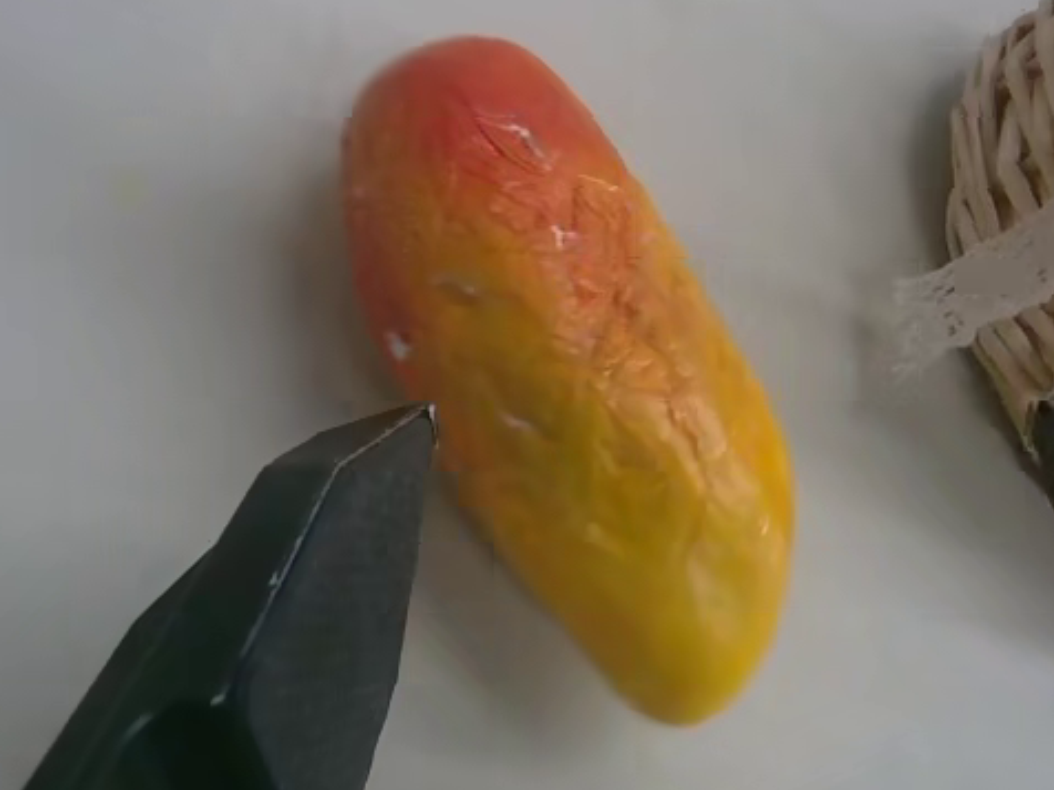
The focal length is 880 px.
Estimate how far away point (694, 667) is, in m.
0.12
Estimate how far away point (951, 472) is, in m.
0.20
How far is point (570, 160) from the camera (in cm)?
13.1
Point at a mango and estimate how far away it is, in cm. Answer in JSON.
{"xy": [534, 304], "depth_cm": 12.0}
